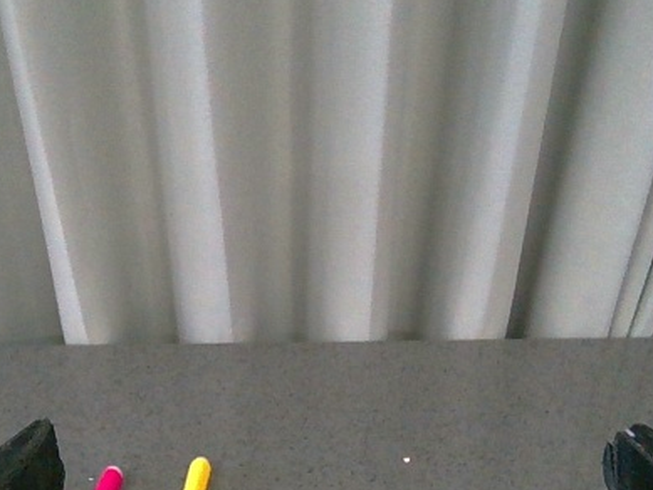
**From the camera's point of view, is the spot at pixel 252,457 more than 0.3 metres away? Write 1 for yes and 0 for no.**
1

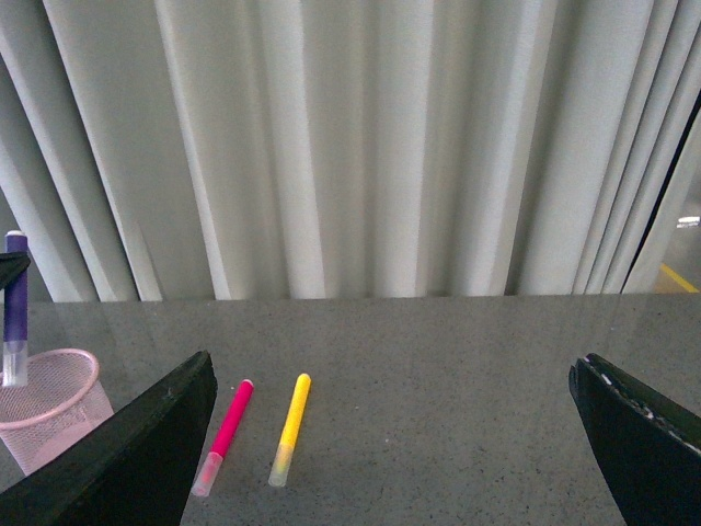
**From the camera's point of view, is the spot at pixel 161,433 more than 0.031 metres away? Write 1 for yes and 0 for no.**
1

